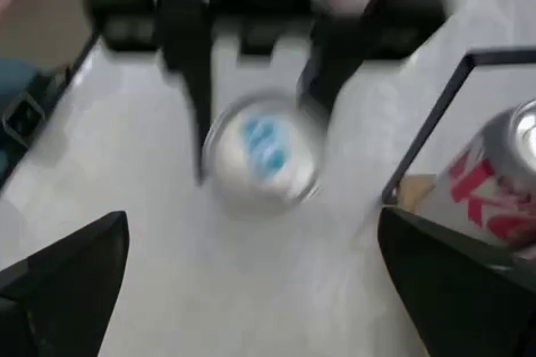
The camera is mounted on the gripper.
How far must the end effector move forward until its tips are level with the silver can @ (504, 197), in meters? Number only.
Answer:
0.071
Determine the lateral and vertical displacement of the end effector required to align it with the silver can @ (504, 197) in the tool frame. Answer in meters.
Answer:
right by 0.133, down by 0.021
